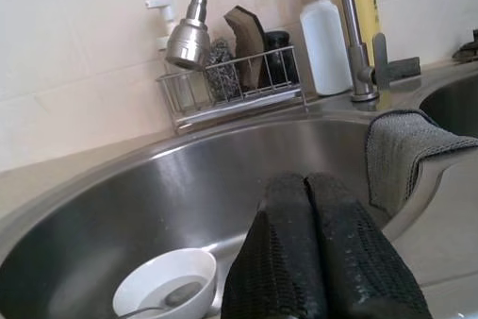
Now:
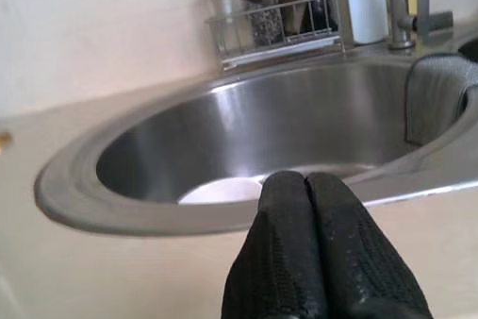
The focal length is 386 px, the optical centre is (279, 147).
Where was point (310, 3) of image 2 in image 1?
[266, 57]
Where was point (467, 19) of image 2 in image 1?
[435, 64]
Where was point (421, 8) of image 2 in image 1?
[378, 62]
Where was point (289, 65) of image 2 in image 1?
[248, 122]
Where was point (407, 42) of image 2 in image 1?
[370, 95]
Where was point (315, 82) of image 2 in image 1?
[275, 139]
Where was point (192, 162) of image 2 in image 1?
[142, 234]
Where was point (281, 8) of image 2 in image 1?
[236, 64]
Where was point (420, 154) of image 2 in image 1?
hidden
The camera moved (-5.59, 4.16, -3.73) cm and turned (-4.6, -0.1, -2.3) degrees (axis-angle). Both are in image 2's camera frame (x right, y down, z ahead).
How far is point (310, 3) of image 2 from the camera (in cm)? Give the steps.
In image 1: (266, 57)
Lens distortion: small
With the camera's turn undone = (266, 57) rotated by (4.6, 0.1, 2.3) degrees = (271, 23)
Shift in x = 271 - 310 = -39 px
Pixels from centre = 271 - 279 = -8 px
Depth = (focal length · move right - pixels from centre · move ahead) / shift = (386 · (-5.59) - (-8) · (-3.73)) / (-39) = (-2157.74 - 29.84) / (-39) = -2187.58 / (-39) = 56.1 cm
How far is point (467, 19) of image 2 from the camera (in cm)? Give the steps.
In image 1: (435, 64)
Lens distortion: small
With the camera's turn undone = (435, 64) rotated by (4.6, 0.1, 2.3) degrees = (443, 37)
Shift in x = 443 - 467 = -24 px
Pixels from centre = 443 - 279 = 164 px
Depth = (focal length · move right - pixels from centre · move ahead) / shift = (386 · (-5.59) - 164 · (-3.73)) / (-24) = (-2157.74 - (-611.72)) / (-24) = -1546.02 / (-24) = 64.4 cm
